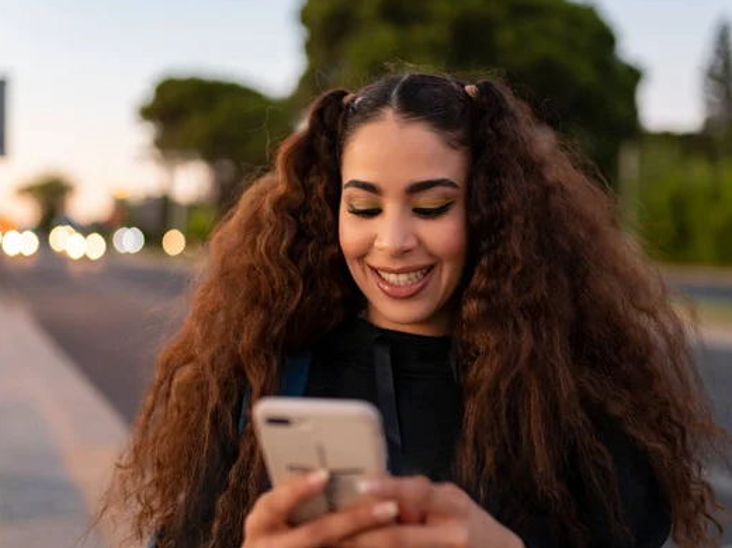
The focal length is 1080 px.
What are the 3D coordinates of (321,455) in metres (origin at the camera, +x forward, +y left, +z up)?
(1.25, 0.05, -0.21)

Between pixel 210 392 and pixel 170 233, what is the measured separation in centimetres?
7529

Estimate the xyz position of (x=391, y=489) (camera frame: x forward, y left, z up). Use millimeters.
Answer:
(1243, -29, -248)

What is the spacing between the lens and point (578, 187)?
2.09 metres

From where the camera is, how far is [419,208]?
1.70m

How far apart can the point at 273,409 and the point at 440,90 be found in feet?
2.45

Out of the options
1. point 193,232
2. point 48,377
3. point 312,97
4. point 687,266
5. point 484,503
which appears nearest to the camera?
point 484,503

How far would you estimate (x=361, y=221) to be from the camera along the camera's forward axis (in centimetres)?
174

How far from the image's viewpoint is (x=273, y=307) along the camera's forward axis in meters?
1.86

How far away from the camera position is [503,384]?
5.46 ft

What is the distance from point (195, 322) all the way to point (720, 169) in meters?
38.4

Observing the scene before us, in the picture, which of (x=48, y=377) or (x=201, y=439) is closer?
(x=201, y=439)

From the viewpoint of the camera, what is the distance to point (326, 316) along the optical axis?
6.02 ft

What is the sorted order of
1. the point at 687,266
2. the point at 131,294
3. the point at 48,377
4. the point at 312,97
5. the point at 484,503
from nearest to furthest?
1. the point at 484,503
2. the point at 312,97
3. the point at 48,377
4. the point at 131,294
5. the point at 687,266

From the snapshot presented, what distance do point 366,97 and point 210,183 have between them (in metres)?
68.9

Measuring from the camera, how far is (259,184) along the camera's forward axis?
216 cm

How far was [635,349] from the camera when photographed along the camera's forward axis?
1.86 meters

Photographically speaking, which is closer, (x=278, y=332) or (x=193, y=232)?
(x=278, y=332)

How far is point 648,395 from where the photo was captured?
1.81 meters

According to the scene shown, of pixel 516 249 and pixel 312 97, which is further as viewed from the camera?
pixel 312 97

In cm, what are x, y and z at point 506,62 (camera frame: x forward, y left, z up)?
(2787, -363, 546)

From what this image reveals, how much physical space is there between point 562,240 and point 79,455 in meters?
5.41

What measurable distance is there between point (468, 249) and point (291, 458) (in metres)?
0.64
